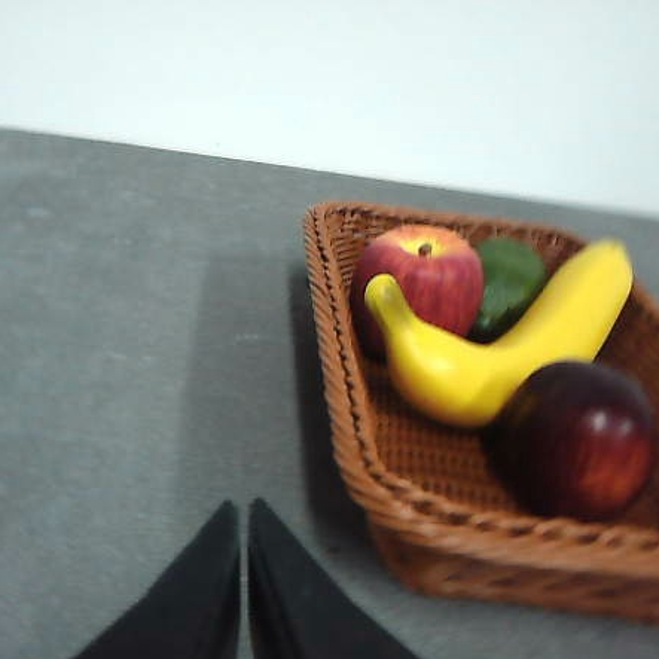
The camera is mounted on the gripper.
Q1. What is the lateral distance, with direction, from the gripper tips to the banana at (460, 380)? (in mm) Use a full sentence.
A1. In the left-right direction, the banana at (460, 380) is displaced from the claw by 97 millimeters to the right.

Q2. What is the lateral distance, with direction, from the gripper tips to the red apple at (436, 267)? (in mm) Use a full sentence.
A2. In the left-right direction, the red apple at (436, 267) is displaced from the claw by 96 millimeters to the right.

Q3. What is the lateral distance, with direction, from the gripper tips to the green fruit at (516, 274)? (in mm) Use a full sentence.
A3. In the left-right direction, the green fruit at (516, 274) is displaced from the claw by 155 millimeters to the right.

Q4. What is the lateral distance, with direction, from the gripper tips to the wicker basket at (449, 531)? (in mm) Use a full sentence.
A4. In the left-right direction, the wicker basket at (449, 531) is displaced from the claw by 63 millimeters to the right.

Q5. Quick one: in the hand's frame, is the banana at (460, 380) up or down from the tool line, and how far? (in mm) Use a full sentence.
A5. The up/down move of the end effector in its own frame that lines it up with the banana at (460, 380) is 46 millimeters down.

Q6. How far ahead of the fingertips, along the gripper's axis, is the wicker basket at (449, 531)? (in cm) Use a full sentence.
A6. Along the tool axis, the wicker basket at (449, 531) sits beyond the tool tip by 7 centimeters.

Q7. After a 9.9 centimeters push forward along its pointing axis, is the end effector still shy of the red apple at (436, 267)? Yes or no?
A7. Yes.

